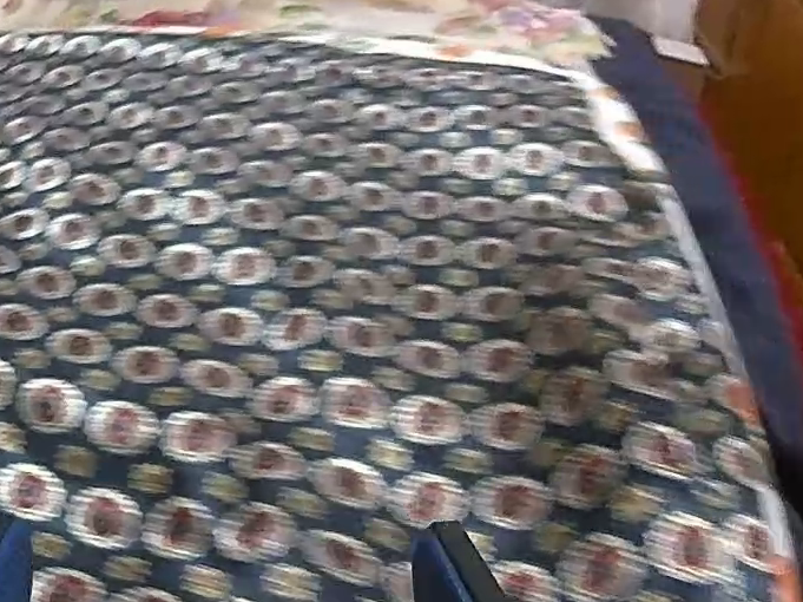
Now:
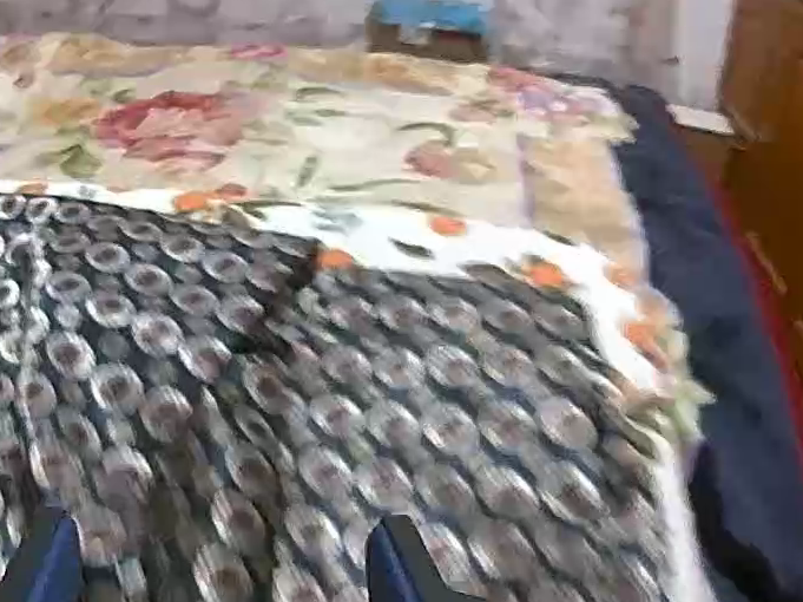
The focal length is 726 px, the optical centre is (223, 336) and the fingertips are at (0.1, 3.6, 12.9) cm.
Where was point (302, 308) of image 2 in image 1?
[330, 82]
